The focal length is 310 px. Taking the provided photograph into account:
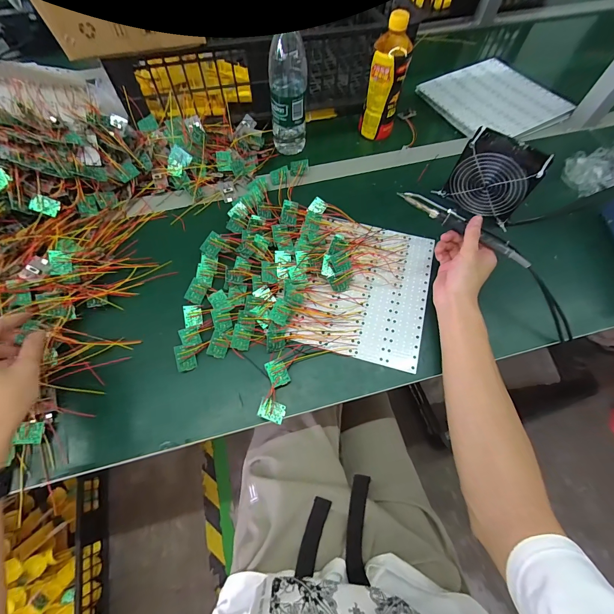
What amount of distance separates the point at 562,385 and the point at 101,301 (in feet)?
5.047

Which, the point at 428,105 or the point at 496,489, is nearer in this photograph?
the point at 496,489

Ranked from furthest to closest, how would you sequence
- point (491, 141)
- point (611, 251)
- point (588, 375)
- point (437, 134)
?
1. point (588, 375)
2. point (437, 134)
3. point (611, 251)
4. point (491, 141)

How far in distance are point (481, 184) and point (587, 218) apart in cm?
24.0

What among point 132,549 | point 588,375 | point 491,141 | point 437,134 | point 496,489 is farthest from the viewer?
point 588,375

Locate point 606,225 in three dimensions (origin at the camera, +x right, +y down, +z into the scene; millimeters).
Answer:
(523, -142, 540)

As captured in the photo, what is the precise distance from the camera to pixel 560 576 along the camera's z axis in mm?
266

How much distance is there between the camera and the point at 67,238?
0.494m

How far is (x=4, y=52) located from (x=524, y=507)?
4.543 feet

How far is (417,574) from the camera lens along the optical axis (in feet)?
1.371

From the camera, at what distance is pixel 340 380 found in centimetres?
44.1

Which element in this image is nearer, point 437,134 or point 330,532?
point 330,532

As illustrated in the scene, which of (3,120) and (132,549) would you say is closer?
(3,120)

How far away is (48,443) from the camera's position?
1.303 ft

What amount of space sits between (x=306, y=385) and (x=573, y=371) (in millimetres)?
1203

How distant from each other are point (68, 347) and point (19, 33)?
0.900 meters

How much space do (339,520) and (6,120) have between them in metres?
0.786

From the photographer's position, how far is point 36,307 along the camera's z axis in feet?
1.399

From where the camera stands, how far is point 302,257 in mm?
497

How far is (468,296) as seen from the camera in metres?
0.423

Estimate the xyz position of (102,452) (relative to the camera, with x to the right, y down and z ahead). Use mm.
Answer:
(-266, 190, 404)

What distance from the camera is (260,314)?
46.3 cm

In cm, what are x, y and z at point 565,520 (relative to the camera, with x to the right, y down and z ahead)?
(86.8, 71.8, 104.0)
